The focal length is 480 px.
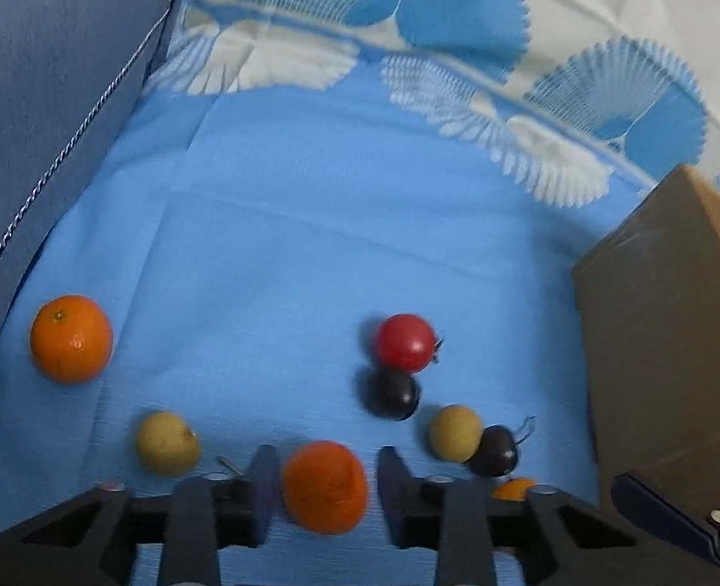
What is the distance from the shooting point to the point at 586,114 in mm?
465

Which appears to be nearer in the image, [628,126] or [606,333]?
[606,333]

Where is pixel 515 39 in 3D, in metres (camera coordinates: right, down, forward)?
(0.156, -0.255, 0.409)

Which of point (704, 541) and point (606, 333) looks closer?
point (704, 541)

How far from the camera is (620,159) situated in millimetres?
508

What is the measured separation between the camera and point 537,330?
1.025 ft

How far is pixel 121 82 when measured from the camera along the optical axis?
10.80 inches

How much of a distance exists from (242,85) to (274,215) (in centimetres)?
14.7

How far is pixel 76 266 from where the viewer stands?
223 mm

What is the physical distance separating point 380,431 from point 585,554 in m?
0.174

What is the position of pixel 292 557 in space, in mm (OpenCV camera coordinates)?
(-28, 113, 181)

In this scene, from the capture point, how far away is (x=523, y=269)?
1.112ft

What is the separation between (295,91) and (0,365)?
0.949 feet

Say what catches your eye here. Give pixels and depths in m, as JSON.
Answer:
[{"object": "patterned cover", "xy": [535, 43], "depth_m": 0.410}, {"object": "red tomato", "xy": [406, 342], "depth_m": 0.239}, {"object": "orange", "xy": [326, 485], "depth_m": 0.176}, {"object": "cardboard box", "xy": [682, 324], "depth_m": 0.239}]

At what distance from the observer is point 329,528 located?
0.574 feet

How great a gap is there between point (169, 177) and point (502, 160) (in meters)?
0.280

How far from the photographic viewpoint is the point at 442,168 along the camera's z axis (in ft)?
1.198

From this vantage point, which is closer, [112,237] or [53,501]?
[53,501]
